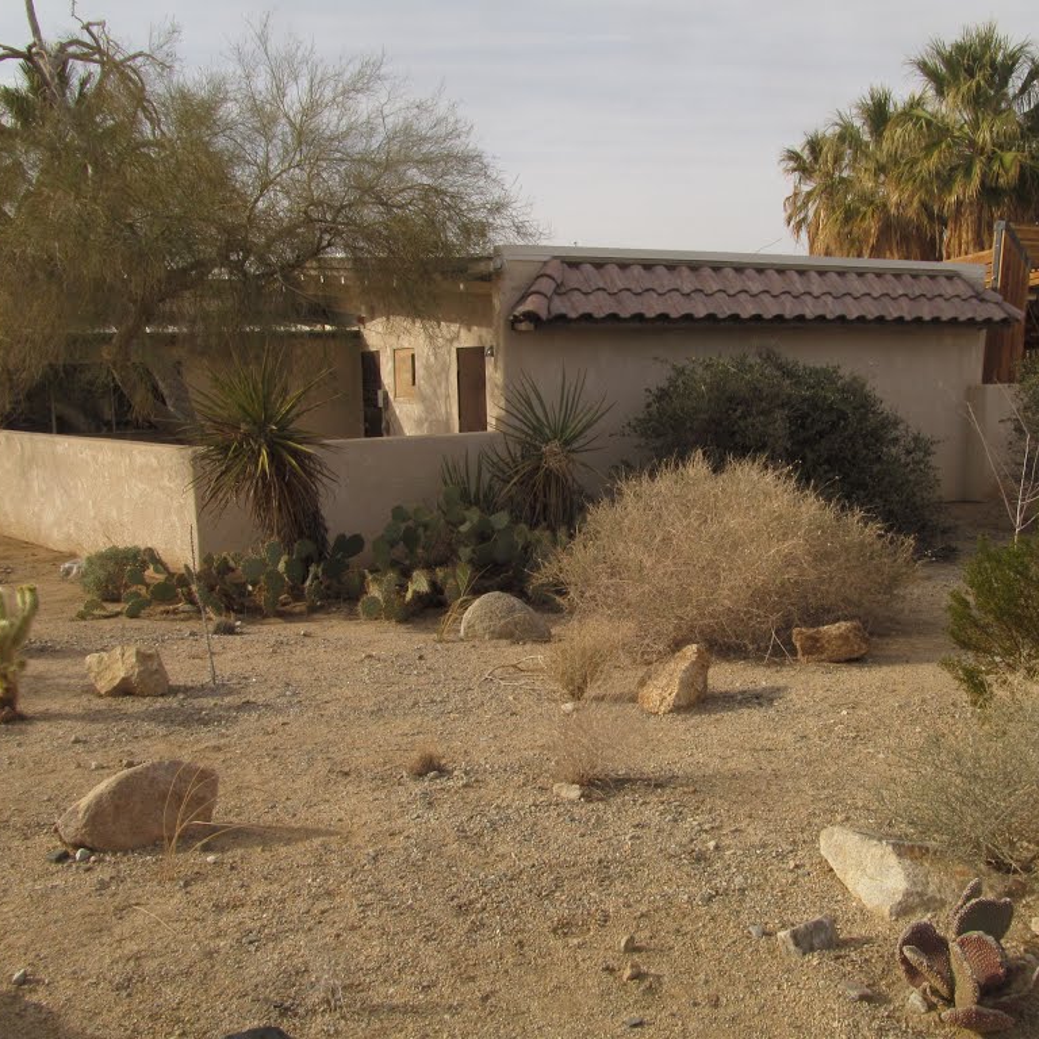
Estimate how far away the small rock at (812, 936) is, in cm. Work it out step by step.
Opposite edges: (780, 943), (837, 927)
True size: about 19.6 cm
Size in pixels = sqrt((837 - 780)^2 + (943 - 927)^2) = 59 px
Focal length: about 1230 px
Depth = focal length * true size / size in pixels = 1230 * 19.6 / 59 = 408.6 cm
